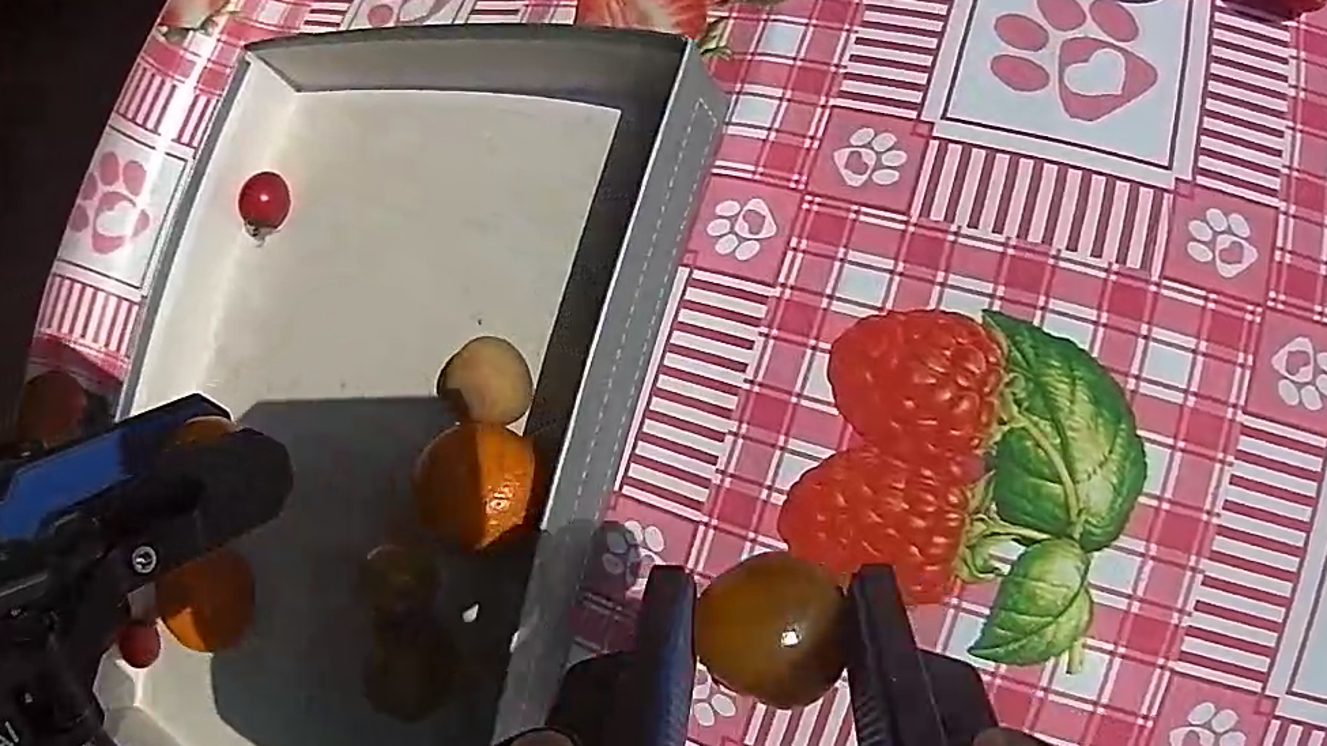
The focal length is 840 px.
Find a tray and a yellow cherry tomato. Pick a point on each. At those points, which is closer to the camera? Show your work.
Tray: at (637, 229), depth ≈ 20.8 cm
Yellow cherry tomato: at (769, 626), depth ≈ 11.2 cm
Depths: 11.2 < 20.8
Closer: yellow cherry tomato
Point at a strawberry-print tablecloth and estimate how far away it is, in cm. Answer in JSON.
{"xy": [1059, 215], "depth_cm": 21.1}
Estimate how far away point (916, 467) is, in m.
0.21
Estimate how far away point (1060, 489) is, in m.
0.20
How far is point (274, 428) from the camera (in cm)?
27.2
